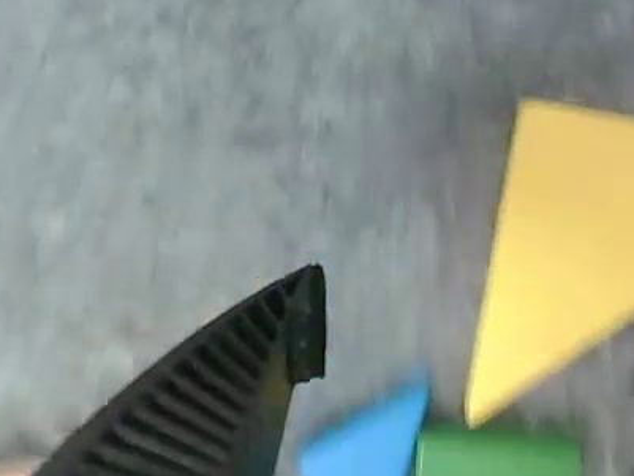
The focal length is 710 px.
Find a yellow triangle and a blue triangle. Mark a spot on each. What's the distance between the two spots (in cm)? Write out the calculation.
Yellow triangle: at (614, 233), depth ~ 16.1 cm
Blue triangle: at (369, 468), depth ~ 16.1 cm
Gap in the image plane ~ 7.7 cm
Depth gap = 16.1 - 16.1 = 0.0 cm
Distance = sqrt(gap in the image plane**2 + depth gap**2) = sqrt(7.7**2 + 0.0**2) = 7.7 cm
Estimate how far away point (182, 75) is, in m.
0.165
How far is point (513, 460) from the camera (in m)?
0.159
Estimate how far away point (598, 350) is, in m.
0.165
